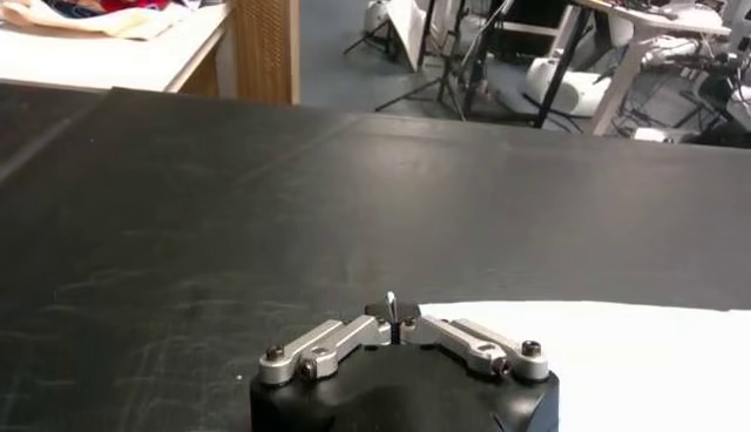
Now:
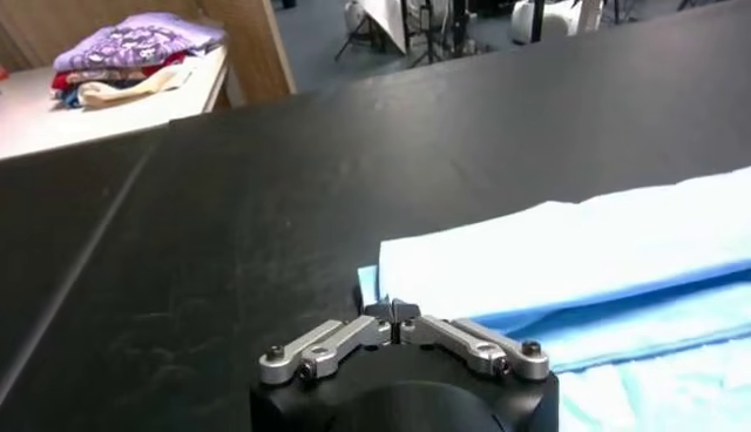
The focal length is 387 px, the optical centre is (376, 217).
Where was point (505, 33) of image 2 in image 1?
[517, 83]
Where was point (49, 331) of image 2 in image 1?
out of view
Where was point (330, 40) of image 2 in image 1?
[344, 33]
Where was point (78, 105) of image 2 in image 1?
out of view
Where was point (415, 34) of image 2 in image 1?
[431, 55]
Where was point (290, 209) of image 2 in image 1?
[245, 334]
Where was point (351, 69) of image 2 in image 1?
[357, 69]
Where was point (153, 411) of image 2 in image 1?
out of view
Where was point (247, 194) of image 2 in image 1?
[181, 269]
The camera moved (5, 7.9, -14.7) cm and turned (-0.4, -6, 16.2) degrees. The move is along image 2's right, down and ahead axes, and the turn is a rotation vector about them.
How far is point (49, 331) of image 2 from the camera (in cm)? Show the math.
In image 1: out of view, so can't triangulate
Depth by eye ≈ 28.0 cm
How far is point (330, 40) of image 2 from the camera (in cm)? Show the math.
In image 1: (344, 33)
Lens distortion: small
With the camera's turn undone = (344, 33) rotated by (0.4, 6, -16.2) degrees = (334, 42)
Disparity in x = 334 − 330 = 4 px, too small to triangulate
Depth by eye ≈ 364.0 cm
